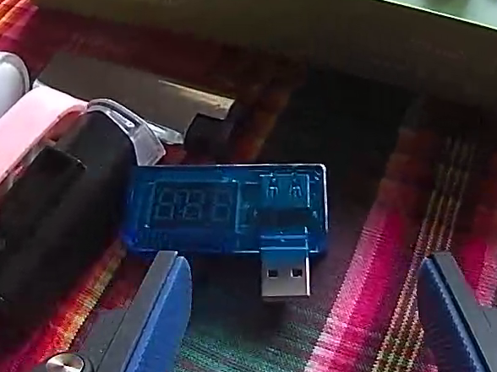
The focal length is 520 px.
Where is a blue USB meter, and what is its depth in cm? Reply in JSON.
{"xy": [226, 207], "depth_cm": 12.9}
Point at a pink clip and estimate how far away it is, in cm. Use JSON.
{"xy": [13, 147], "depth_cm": 13.1}
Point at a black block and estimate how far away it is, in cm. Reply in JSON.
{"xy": [46, 222], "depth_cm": 12.0}
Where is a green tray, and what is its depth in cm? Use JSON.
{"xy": [303, 6], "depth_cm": 15.5}
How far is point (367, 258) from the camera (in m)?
0.14
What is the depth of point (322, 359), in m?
0.12
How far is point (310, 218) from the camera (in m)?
0.13
